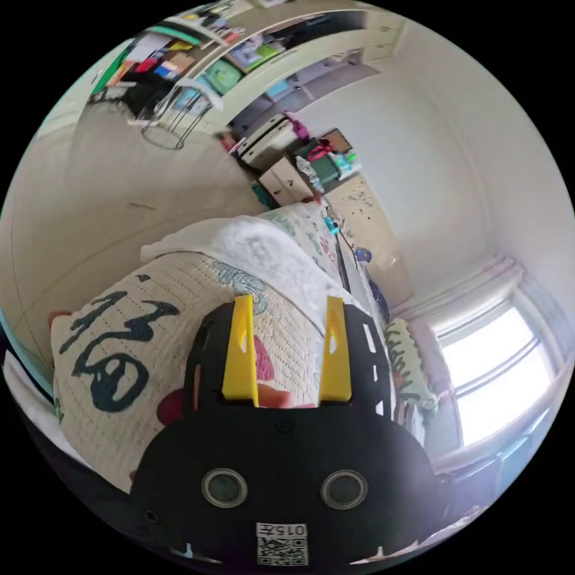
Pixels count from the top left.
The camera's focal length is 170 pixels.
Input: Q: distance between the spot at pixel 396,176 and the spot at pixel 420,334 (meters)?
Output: 3.015
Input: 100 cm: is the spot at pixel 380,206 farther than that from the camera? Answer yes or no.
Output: yes
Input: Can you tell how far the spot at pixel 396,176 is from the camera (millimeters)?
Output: 2474
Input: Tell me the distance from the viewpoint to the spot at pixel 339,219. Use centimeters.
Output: 265.3
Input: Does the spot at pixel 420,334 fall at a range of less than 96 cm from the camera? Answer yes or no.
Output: no
